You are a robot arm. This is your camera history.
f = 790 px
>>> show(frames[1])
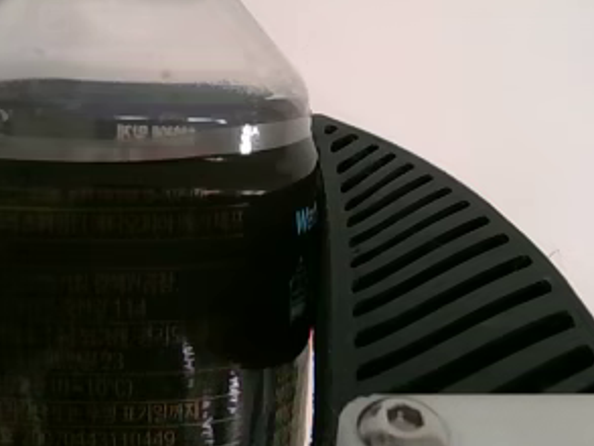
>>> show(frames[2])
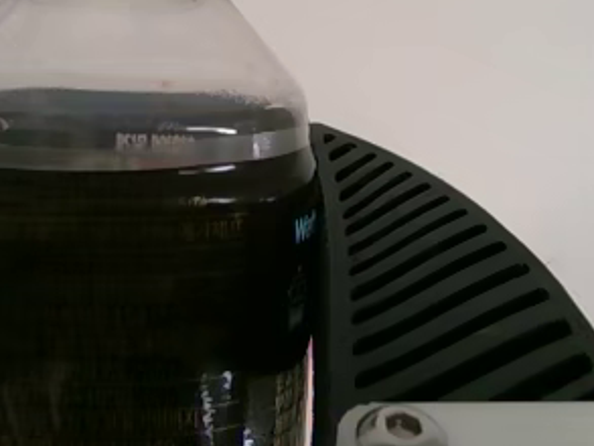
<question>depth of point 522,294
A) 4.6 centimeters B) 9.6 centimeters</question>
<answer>B</answer>
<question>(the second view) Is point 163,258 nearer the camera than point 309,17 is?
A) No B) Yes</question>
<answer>B</answer>
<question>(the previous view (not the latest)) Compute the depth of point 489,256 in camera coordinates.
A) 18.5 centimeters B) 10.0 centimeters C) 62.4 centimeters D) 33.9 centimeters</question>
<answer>B</answer>
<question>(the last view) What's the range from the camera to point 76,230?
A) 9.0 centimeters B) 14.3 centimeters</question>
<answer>A</answer>
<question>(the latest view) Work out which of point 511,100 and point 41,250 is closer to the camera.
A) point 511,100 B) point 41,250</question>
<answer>B</answer>
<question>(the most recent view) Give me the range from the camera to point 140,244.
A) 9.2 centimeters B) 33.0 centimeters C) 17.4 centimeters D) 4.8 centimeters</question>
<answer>A</answer>
